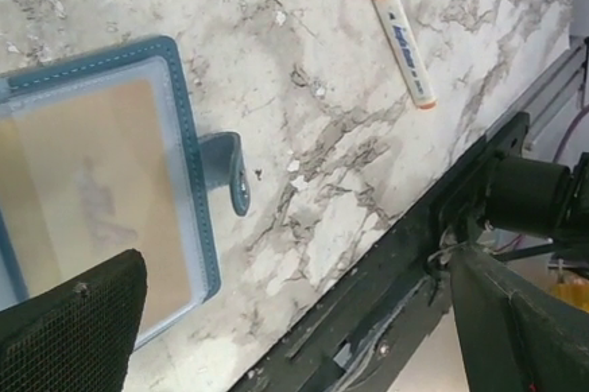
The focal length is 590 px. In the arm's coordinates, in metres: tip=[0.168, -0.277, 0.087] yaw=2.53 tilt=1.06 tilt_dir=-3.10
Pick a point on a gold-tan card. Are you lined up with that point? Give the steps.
Gold-tan card: at (72, 154)
Spot straight below the gripper: (122, 207)
Offset right in the image ≈ -0.013 m
Offset up in the image ≈ 0.020 m
Image right, in the arm's axes = (cos(yaw), sin(yaw)) = (cos(2.53), sin(2.53)) = (-0.819, 0.574)
Image up, in the arm's axes = (-sin(yaw), cos(yaw)) = (-0.574, -0.819)
Move = offset right * image right + offset up * image up = -0.013 * (-0.819, 0.574) + 0.020 * (-0.574, -0.819) = (-0.001, -0.024) m
Goal = tip + move = (0.168, -0.277) + (-0.001, -0.024) = (0.167, -0.301) m
Distance to move = sqrt((-0.001)^2 + (-0.024)^2) = 0.024 m
Lined up (within 0.02 m)? 0.024 >= 0.02, so no
